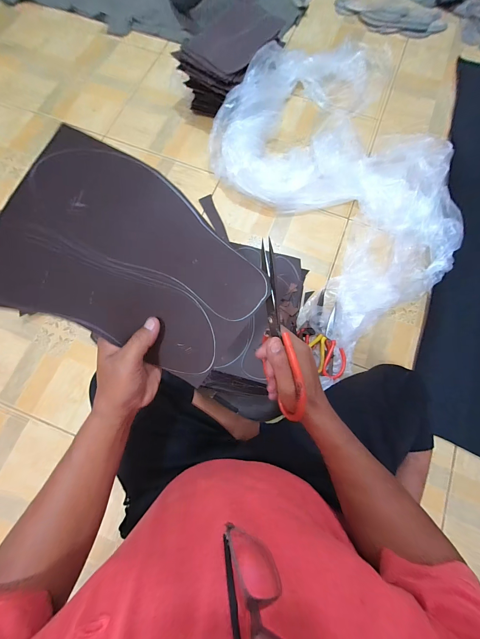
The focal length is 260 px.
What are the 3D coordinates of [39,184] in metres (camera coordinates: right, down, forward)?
(-0.166, -0.112, 0.219)

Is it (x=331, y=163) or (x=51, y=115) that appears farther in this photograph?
(x=51, y=115)

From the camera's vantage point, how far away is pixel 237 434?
0.549m

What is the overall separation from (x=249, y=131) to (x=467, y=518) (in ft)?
3.530

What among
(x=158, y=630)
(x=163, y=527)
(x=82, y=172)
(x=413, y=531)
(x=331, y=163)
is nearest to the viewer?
(x=158, y=630)

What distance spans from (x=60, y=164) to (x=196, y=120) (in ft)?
2.658

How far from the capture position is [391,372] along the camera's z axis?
57.3 centimetres

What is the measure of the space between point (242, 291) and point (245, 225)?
1.690 feet

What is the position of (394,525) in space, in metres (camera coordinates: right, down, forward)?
(0.174, 0.232, 0.298)

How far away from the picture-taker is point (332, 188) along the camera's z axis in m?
0.760

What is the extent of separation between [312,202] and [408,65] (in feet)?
2.320

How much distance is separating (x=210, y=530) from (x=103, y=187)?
33.8 cm

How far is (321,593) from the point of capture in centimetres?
19.6

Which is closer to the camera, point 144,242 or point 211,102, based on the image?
point 144,242

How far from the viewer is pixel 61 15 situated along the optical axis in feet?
3.092

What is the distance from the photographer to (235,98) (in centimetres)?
74.1

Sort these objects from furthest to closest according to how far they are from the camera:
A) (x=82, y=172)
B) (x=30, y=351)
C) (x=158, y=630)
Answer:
(x=30, y=351) > (x=82, y=172) > (x=158, y=630)

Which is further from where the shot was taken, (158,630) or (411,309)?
(411,309)

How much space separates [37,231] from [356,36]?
1.370 meters

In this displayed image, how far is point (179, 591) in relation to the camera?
190mm

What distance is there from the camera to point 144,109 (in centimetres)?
86.5

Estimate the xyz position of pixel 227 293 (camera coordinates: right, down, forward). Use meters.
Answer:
(-0.015, -0.031, 0.315)

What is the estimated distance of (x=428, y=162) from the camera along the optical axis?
0.744m
